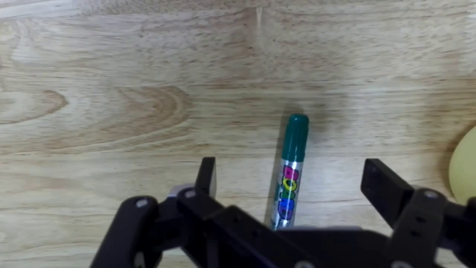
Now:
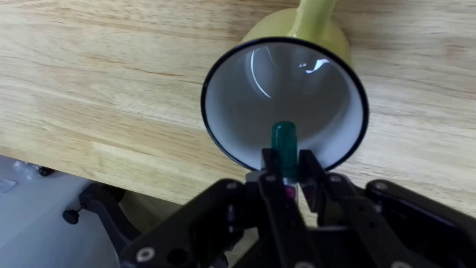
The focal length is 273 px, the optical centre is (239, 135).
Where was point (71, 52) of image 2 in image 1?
hidden
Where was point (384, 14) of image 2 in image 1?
out of view
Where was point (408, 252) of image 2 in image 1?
on the gripper
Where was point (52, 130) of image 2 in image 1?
out of view
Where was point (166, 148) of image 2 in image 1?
out of view
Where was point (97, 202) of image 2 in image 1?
out of view
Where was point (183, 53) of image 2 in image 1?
hidden
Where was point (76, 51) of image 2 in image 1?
hidden
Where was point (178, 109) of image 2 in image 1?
hidden
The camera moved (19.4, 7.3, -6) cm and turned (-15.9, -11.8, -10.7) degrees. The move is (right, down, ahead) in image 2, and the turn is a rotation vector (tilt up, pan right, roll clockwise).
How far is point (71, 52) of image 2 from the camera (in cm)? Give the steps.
Same point in image 1: hidden, so can't triangulate
Depth by eye ≈ 29.4 cm
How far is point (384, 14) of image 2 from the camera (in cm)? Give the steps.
Same point in image 1: out of view, so can't triangulate
Depth by eye ≈ 19.6 cm
